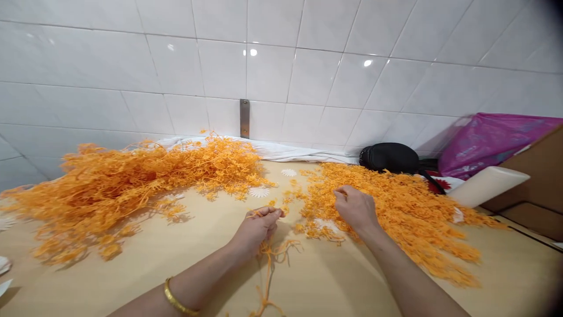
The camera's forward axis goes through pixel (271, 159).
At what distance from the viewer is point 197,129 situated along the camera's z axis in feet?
1.905

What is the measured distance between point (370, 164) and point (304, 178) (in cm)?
30.8

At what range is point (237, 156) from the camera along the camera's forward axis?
42.4cm

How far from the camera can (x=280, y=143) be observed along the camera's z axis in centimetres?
60.2

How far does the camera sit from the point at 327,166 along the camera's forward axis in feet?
1.865

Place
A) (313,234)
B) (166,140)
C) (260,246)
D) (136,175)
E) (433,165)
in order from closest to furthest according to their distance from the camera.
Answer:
(260,246) < (313,234) < (136,175) < (166,140) < (433,165)

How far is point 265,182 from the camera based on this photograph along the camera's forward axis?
42.6cm

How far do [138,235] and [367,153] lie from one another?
0.757 m

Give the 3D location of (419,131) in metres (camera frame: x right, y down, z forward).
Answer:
(0.644, -0.159, 0.600)

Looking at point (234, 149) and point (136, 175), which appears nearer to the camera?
point (136, 175)

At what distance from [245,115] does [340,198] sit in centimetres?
48.9

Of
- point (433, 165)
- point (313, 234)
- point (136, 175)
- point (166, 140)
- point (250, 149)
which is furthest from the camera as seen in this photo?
point (433, 165)

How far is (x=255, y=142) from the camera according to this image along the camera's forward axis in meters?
0.578

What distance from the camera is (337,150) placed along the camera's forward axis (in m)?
0.632

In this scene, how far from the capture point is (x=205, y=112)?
0.534 m

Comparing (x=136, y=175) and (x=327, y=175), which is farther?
(x=327, y=175)

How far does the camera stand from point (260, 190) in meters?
0.403

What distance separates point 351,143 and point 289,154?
0.979ft

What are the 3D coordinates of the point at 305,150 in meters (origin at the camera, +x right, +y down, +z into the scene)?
(0.144, -0.052, 0.592)

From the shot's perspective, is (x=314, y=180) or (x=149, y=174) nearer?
(x=149, y=174)

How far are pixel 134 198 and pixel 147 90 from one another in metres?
0.497

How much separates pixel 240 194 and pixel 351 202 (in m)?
0.265

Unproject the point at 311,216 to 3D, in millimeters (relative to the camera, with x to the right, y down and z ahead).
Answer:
(94, 182, 331)
